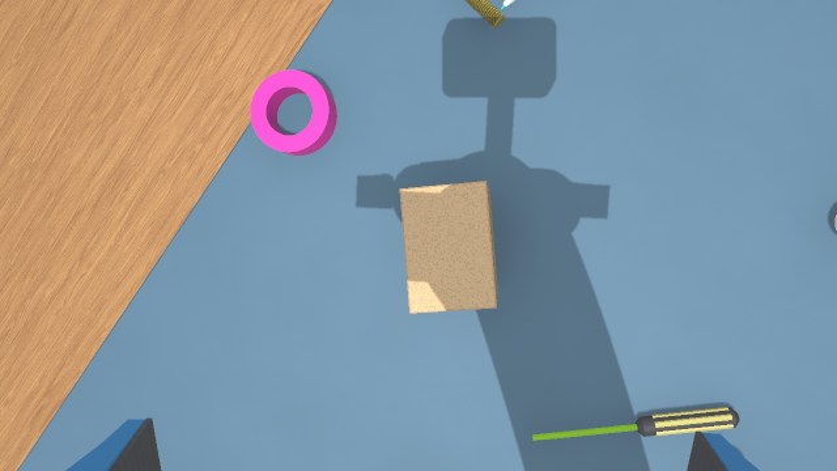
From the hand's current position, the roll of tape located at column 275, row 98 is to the left.
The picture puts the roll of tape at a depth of 15.2 inches.
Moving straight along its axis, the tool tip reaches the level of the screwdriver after 8.3 inches.
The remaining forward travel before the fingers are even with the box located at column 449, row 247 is 7.1 inches.
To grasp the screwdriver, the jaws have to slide right.
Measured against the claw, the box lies right.
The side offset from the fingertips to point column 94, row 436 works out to 9.6 inches to the left.
